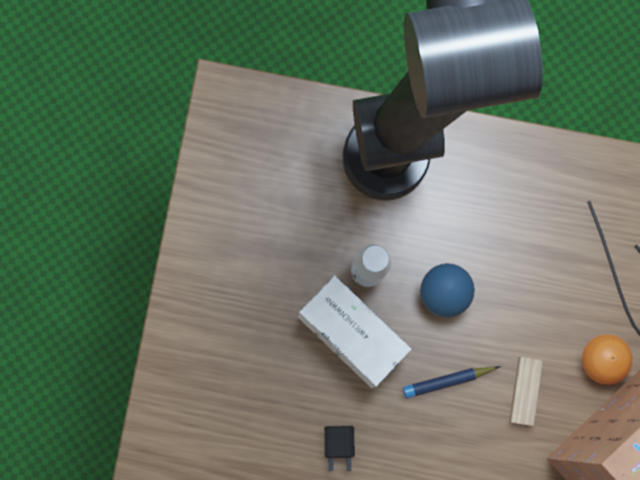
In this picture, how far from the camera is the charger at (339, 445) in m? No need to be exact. 1.8 m
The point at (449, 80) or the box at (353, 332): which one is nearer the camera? The point at (449, 80)
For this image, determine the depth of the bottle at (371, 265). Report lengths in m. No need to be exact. 1.7 m
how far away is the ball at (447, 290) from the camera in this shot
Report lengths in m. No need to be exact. 1.7 m
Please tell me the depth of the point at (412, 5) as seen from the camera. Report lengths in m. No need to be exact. 2.6 m
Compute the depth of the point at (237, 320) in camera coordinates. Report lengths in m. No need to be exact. 1.8 m
